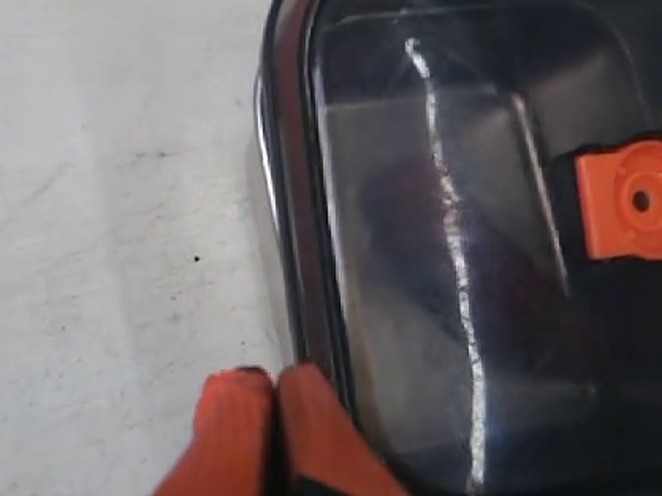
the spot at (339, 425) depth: 9.7cm.
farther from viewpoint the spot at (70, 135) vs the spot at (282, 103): The spot at (70, 135).
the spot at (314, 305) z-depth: 18.2cm.
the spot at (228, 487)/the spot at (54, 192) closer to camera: The spot at (228, 487).
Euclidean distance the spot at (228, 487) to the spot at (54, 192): 16.9cm.
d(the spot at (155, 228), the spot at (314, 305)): 7.8cm.
